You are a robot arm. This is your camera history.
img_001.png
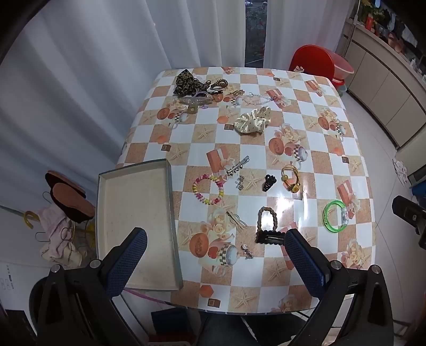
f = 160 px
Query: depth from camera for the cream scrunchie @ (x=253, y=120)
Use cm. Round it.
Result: 38
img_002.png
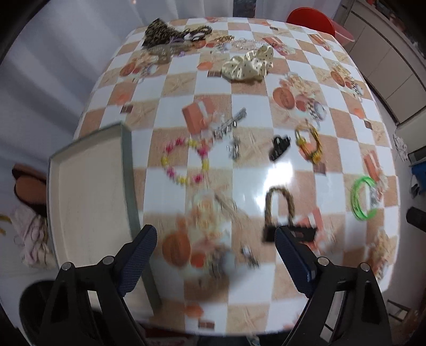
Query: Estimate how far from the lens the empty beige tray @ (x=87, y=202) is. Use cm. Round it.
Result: 22
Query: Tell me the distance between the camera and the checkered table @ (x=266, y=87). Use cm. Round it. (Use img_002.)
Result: 25
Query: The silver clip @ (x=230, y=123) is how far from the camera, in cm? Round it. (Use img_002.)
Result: 24
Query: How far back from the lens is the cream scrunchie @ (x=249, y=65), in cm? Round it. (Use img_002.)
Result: 22
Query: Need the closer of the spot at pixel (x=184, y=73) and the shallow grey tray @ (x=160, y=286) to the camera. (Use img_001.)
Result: shallow grey tray @ (x=160, y=286)
